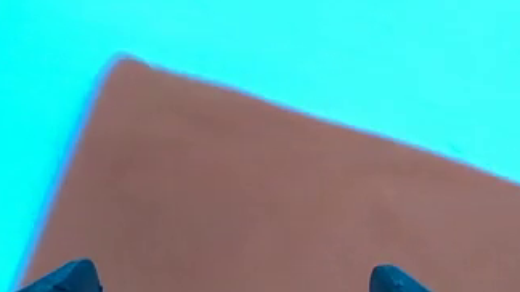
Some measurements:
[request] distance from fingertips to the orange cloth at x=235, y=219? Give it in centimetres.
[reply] 19.9 centimetres
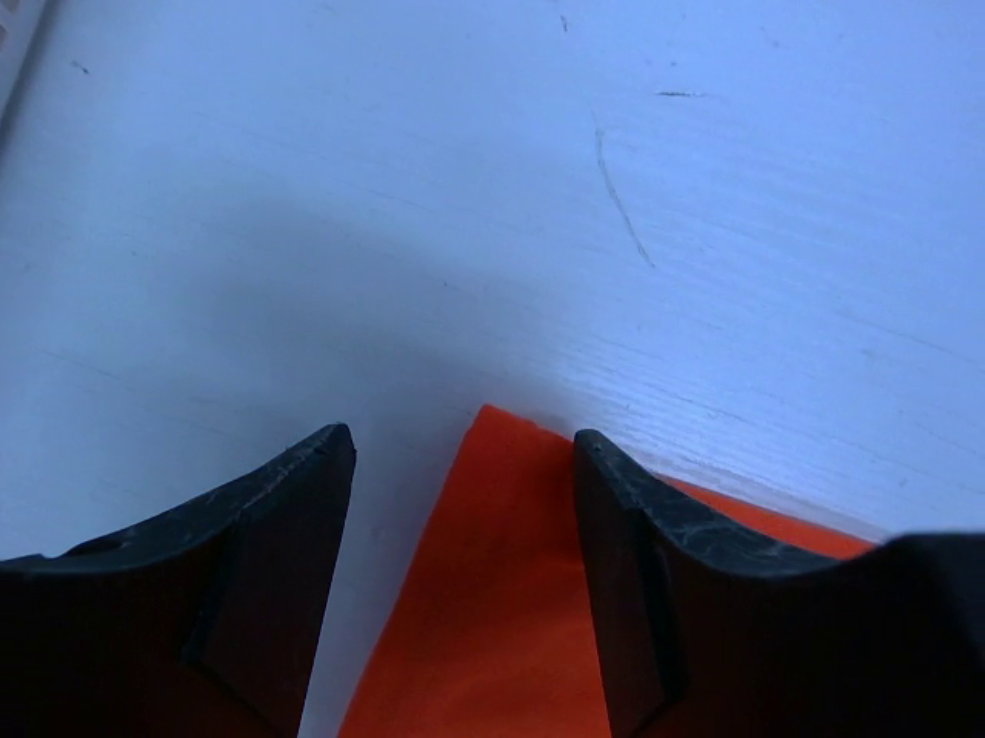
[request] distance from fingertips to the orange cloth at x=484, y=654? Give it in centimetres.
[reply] 5.6 centimetres
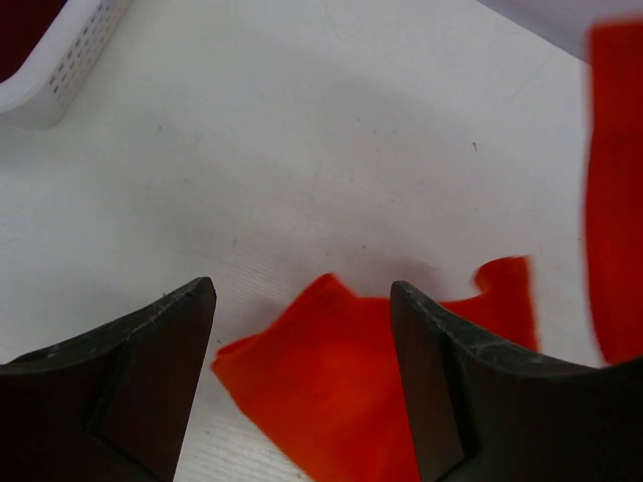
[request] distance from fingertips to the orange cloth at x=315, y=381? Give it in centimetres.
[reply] 18.7 centimetres
